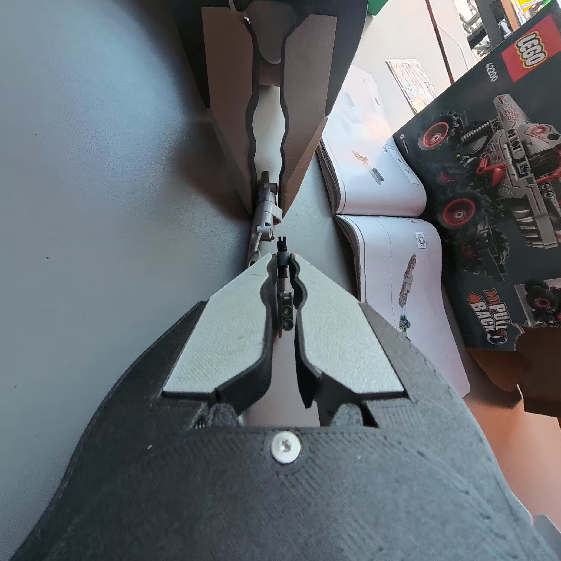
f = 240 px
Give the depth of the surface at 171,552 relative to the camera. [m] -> roughly 0.038 meters
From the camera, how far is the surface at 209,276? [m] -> roughly 0.150 meters
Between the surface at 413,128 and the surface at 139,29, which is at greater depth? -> the surface at 413,128
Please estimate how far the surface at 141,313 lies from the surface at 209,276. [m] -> roughly 0.041 meters
